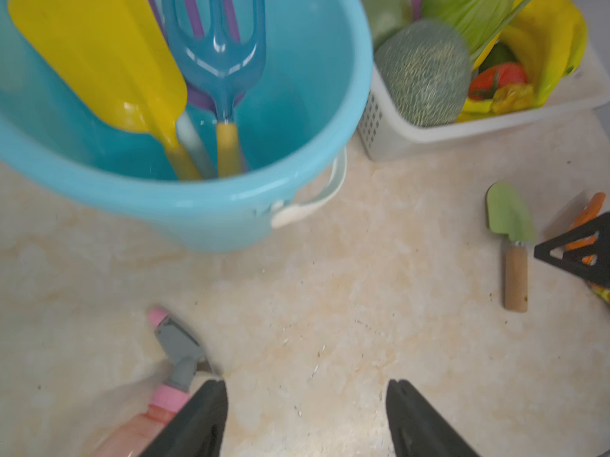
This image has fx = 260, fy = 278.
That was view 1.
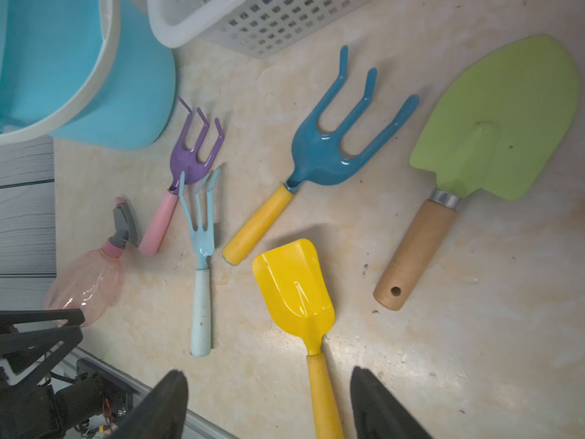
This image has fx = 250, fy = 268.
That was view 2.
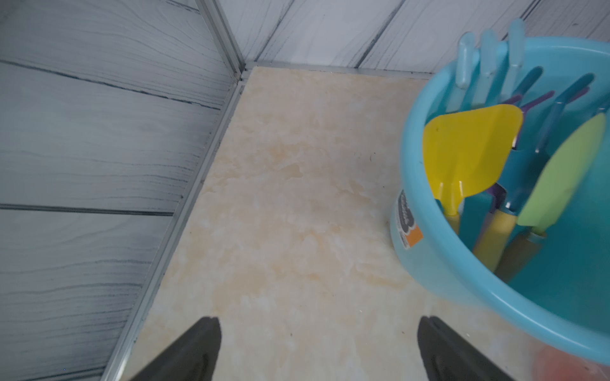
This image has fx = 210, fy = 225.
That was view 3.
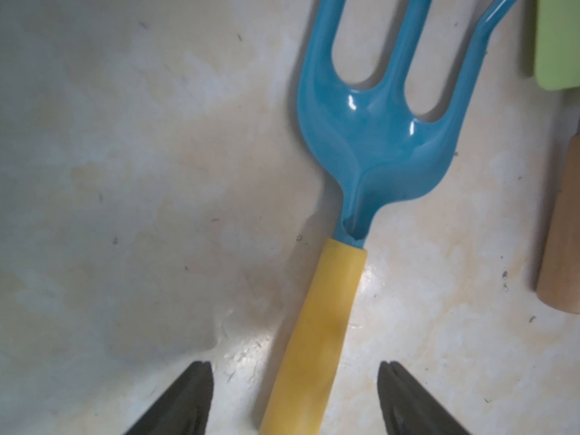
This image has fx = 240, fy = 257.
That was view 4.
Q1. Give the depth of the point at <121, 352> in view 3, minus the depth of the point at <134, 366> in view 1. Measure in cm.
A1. 5.4 cm

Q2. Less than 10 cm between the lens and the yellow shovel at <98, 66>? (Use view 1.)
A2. No

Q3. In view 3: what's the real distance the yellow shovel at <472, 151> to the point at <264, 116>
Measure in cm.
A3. 33.9 cm

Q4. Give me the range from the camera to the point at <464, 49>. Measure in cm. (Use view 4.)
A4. 10.3 cm

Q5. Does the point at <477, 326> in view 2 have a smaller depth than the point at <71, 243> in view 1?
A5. Yes

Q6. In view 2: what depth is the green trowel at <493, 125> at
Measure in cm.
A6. 17.7 cm

